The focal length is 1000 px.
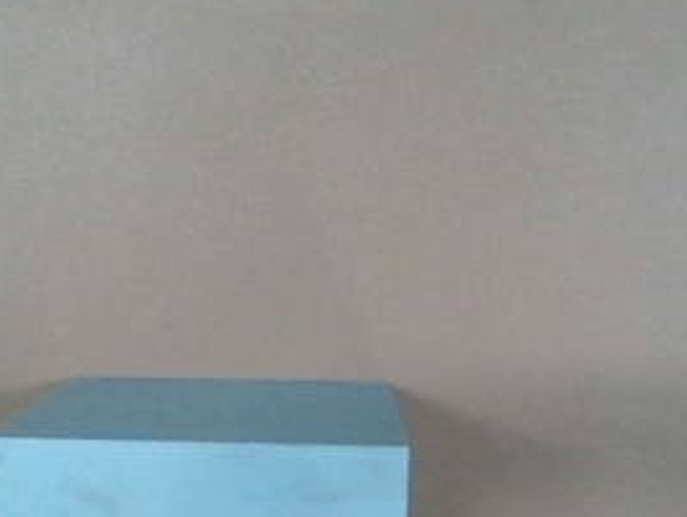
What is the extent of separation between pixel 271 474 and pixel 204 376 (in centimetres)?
8.0

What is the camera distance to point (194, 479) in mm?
201

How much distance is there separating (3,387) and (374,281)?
0.109 m

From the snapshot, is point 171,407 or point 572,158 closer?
point 171,407

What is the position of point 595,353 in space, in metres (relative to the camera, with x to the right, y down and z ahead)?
(0.070, 0.027, 0.279)

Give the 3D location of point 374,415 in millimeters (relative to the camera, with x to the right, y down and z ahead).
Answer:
(7, 37, 233)

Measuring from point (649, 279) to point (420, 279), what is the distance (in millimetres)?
63

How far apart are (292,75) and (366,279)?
0.190 feet

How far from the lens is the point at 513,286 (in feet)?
0.912

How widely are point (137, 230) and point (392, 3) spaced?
91 mm

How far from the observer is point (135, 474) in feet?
0.657

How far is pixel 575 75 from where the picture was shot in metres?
0.277

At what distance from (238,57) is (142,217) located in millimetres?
50

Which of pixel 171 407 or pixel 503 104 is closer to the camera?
pixel 171 407

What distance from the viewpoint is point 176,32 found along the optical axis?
27.4 centimetres

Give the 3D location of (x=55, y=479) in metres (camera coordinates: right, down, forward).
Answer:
(-0.060, 0.046, 0.200)

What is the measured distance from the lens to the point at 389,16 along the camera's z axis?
275 mm

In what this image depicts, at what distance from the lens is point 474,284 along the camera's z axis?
0.278m

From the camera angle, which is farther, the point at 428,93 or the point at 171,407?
the point at 428,93

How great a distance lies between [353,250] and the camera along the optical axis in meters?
0.277

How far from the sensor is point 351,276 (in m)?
0.277
